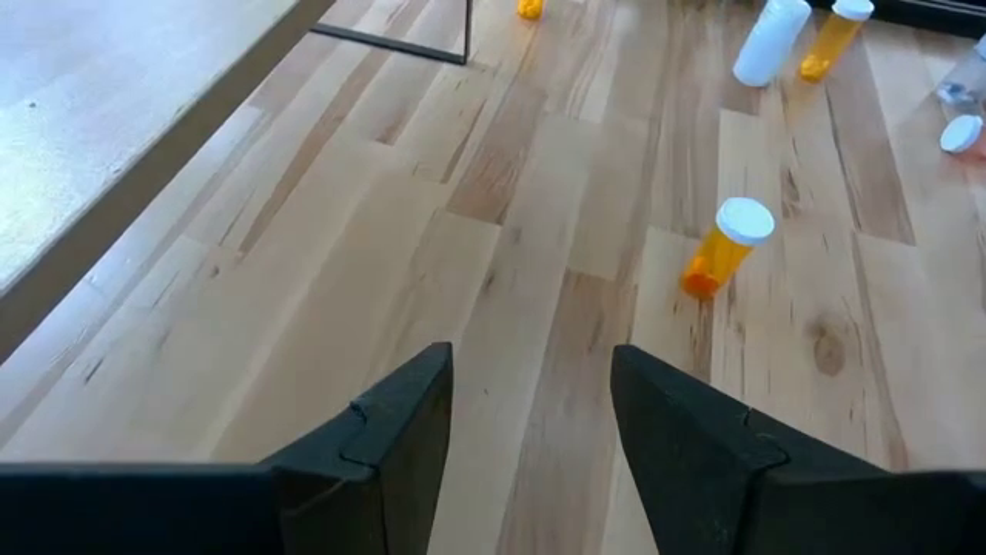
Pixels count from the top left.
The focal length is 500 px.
camera frame (x right, y down, z forward): where is the white bottle relative to the fingertip point, in inches? Answer: (8.1, -7.6, 11.2)
